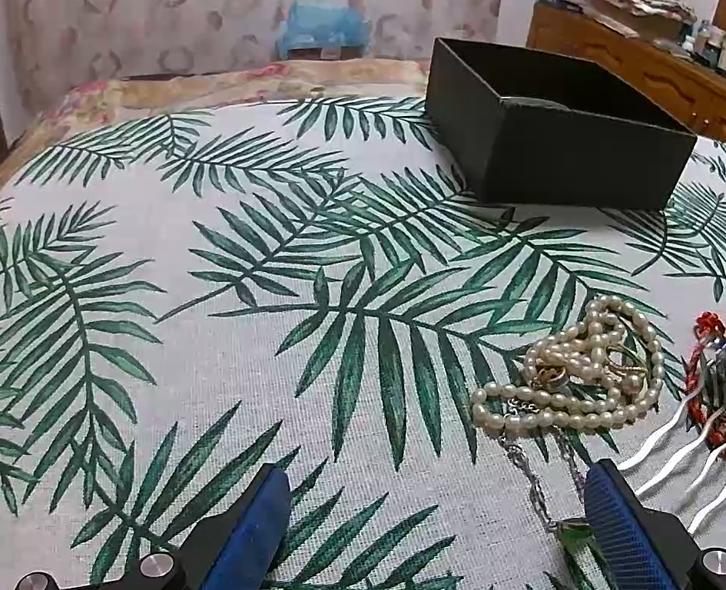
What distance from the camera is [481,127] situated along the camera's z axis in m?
0.220

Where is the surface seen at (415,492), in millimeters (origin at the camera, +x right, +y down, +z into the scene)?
(14, 55, 124)

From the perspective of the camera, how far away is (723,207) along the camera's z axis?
271 mm

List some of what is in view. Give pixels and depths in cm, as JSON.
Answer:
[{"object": "palm-leaf cloth", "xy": [285, 299], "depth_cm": 17.7}, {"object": "pendant", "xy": [574, 532], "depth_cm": 11.3}]

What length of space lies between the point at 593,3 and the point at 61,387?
6.995 ft

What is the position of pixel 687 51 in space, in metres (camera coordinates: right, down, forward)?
(1.148, -0.969, 1.293)

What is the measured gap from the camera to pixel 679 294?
193 mm

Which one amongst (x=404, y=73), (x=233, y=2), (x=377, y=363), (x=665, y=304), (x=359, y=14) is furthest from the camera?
(x=359, y=14)

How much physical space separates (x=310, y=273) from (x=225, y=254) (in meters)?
0.040

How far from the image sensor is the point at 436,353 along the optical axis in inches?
6.36

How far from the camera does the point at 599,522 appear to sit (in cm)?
9.2

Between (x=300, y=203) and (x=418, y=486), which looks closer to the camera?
(x=418, y=486)

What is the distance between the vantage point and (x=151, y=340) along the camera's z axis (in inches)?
6.33

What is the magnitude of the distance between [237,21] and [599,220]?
1.988m

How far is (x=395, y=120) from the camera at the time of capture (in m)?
0.306

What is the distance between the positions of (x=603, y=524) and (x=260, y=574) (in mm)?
80

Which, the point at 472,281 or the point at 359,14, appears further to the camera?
the point at 359,14

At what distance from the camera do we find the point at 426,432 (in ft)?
0.454
